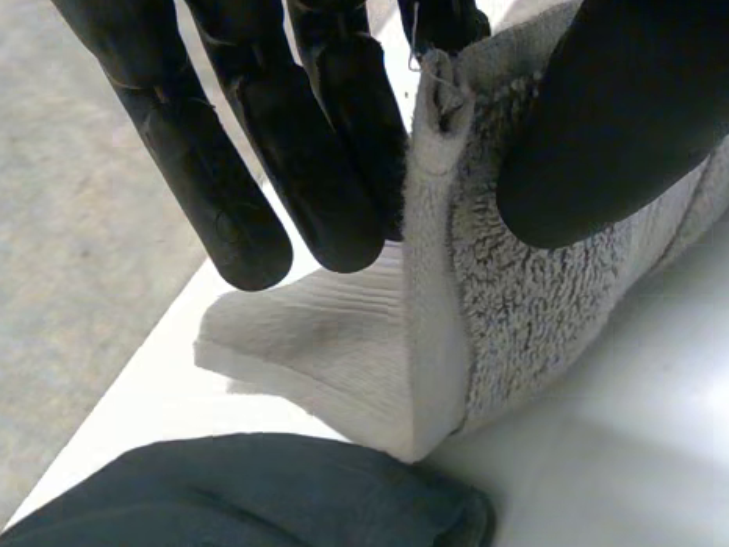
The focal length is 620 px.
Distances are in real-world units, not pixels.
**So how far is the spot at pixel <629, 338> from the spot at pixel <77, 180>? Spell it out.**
fifty-seven centimetres

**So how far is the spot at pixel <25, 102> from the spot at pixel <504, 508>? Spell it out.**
fifty-nine centimetres

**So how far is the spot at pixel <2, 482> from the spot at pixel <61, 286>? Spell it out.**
twenty centimetres

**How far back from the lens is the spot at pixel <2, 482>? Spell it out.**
sixty-two centimetres

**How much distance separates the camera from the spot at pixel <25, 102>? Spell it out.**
sixty centimetres

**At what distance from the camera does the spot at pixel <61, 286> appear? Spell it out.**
sixty-three centimetres

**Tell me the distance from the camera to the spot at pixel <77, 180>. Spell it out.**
sixty-three centimetres

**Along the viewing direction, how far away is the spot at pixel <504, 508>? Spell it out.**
twenty-one centimetres

